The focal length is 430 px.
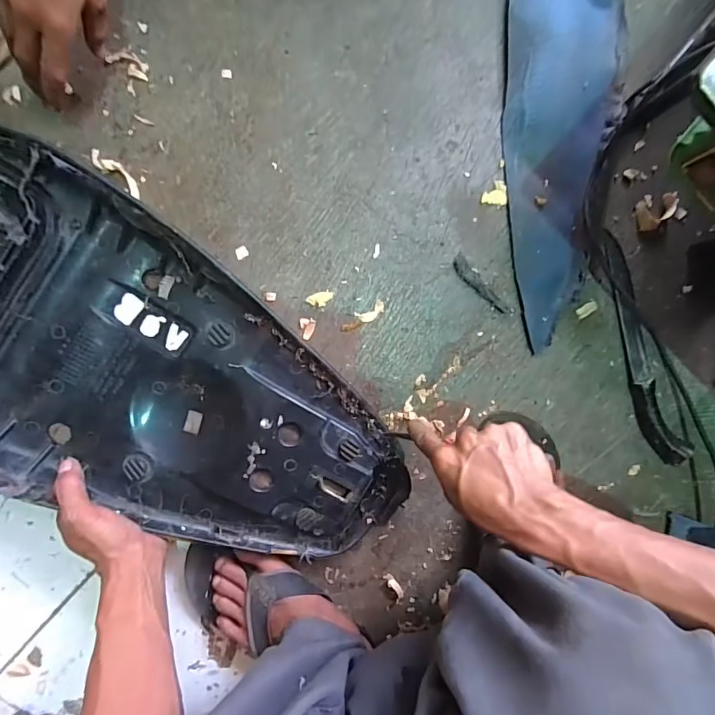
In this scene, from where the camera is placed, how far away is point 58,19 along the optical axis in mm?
385

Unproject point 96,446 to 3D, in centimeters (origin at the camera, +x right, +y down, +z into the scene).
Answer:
(-26.7, 9.5, 46.3)

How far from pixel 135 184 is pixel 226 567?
1.405 ft

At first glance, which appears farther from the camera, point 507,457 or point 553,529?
point 507,457

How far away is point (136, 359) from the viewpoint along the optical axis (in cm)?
46.2

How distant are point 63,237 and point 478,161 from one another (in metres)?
0.434

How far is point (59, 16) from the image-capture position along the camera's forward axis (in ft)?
1.259

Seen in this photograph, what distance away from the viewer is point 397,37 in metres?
0.496

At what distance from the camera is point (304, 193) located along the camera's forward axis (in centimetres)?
50.0

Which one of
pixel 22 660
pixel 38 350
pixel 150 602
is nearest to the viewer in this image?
pixel 150 602

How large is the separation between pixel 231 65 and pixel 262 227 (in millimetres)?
164

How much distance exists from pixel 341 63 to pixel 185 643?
2.230 feet

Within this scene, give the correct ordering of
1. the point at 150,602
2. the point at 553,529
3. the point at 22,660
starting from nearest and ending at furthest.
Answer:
the point at 553,529
the point at 150,602
the point at 22,660

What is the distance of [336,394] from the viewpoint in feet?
1.555

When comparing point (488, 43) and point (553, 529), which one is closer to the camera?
point (553, 529)

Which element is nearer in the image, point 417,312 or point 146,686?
point 146,686

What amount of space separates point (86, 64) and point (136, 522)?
46.4 centimetres

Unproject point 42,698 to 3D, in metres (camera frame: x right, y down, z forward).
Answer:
(-0.364, 0.399, 0.500)

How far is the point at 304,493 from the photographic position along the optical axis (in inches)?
18.56

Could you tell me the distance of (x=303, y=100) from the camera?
494 millimetres

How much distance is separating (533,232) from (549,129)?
0.109 meters

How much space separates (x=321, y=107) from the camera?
49.5cm

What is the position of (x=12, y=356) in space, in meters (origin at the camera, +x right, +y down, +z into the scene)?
(-0.332, 0.003, 0.447)
